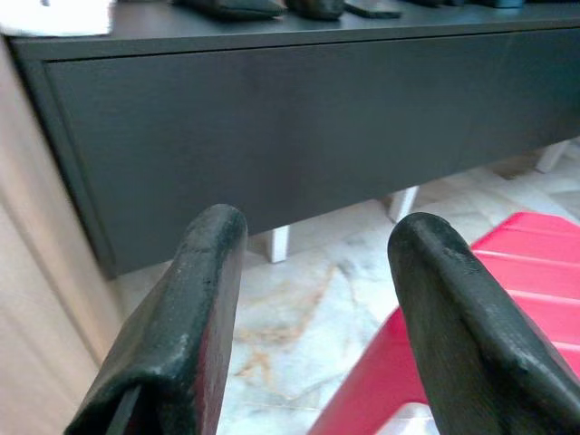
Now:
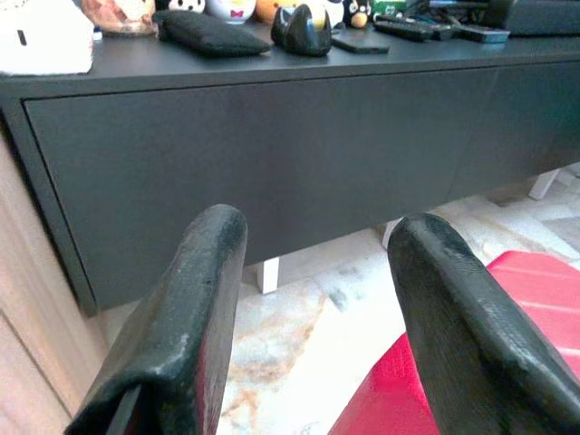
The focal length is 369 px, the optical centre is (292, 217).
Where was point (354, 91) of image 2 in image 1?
[367, 56]
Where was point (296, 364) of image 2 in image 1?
[306, 329]
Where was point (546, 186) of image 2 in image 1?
[553, 159]
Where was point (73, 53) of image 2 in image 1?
[90, 14]
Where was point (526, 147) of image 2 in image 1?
[536, 117]
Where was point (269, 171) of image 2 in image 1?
[282, 138]
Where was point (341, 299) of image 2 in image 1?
[349, 268]
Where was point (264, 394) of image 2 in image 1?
[275, 356]
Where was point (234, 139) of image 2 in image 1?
[248, 104]
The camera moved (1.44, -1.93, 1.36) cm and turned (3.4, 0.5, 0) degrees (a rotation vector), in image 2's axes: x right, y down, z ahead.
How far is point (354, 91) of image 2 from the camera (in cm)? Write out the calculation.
Match in image 1: (367, 56)
Lens distortion: small
With the camera's turn undone = (367, 56) rotated by (-3.4, -0.5, 0) degrees = (362, 82)
Disparity in y = 82 - 91 = -9 px, too small to triangulate
Depth ≈ 57.0 cm
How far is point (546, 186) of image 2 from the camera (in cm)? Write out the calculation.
Match in image 1: (553, 159)
Lens distortion: small
With the camera's turn undone = (553, 159) rotated by (-3.4, -0.5, 0) degrees = (546, 182)
Disparity in y = 182 - 186 = -4 px, too small to triangulate
Depth ≈ 136.9 cm
